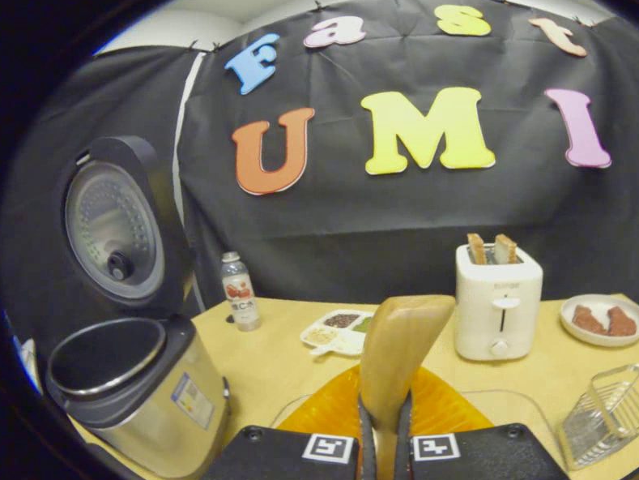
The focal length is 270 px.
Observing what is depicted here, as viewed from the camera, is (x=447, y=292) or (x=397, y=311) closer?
(x=397, y=311)

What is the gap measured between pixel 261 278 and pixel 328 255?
25.4 centimetres

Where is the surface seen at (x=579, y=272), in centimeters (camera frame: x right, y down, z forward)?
(71.7, 8.3, 45.7)

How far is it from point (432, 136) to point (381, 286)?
1.636ft

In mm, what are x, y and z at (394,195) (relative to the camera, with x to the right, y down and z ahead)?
(194, -139, 672)

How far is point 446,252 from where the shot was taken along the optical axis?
2.063 feet

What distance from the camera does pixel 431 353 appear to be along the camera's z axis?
0.358 m

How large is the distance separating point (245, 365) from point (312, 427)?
15.71 inches

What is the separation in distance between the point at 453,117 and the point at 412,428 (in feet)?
2.525

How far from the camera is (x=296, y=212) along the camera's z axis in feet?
2.555

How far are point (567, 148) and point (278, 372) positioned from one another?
0.926 metres

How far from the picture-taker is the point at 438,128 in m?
0.607

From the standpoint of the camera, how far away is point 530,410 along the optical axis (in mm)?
163

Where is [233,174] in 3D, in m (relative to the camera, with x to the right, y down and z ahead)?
(-0.304, -0.254, 0.848)

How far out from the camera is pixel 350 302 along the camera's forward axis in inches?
29.48

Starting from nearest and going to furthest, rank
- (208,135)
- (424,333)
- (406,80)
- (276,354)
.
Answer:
1. (424,333)
2. (276,354)
3. (406,80)
4. (208,135)

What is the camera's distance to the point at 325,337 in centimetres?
46.3

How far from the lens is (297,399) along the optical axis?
302mm

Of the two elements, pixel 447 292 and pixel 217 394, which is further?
pixel 447 292

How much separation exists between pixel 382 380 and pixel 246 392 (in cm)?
34.7

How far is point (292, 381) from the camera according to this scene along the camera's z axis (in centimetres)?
34.8

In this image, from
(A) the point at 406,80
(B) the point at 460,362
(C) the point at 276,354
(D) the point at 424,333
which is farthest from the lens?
(A) the point at 406,80

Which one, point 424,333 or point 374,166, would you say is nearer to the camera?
point 424,333
